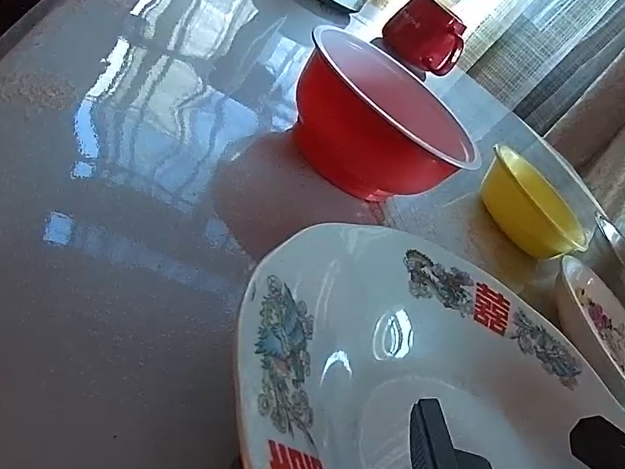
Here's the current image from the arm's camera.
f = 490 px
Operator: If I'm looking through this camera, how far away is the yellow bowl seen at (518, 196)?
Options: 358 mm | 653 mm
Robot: 358 mm
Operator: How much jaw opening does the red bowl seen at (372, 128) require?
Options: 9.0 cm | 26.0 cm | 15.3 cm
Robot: 9.0 cm
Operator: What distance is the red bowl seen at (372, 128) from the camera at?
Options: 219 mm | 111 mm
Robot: 219 mm
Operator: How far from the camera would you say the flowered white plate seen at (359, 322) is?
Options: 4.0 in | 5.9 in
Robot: 5.9 in
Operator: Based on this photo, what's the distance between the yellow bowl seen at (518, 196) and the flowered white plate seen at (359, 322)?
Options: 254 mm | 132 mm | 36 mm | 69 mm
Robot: 254 mm
